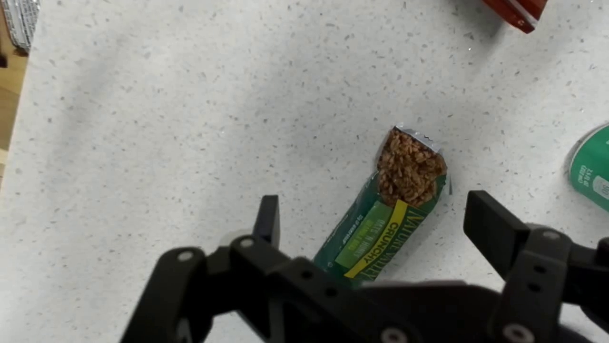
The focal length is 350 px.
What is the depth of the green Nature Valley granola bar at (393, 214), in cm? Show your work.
Physical size ≈ 4.2 cm
Endpoints: (359, 194), (416, 228)
Size in the image = sqrt((416 - 359)^2 + (228 - 194)^2) = 66 px
Depth = focal length * physical size / size in the image = 350 * 4.2 / 66 = 22.3 cm
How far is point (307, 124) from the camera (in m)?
0.211
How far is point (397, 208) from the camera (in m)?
0.213
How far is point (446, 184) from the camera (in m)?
0.236
